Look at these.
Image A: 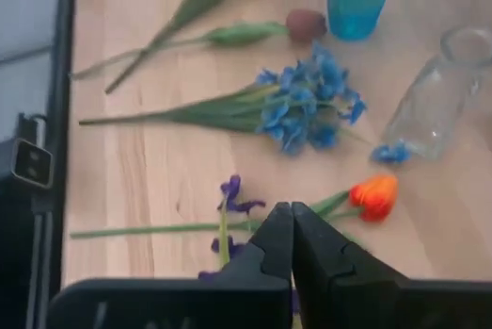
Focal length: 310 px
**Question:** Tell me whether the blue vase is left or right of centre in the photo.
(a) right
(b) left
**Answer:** (a) right

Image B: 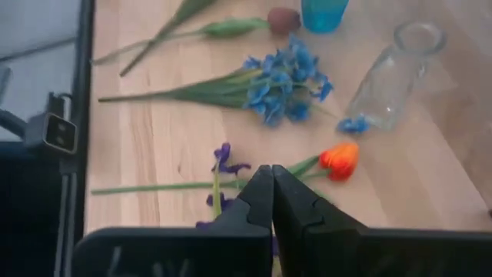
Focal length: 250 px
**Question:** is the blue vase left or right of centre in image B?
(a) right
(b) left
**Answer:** (a) right

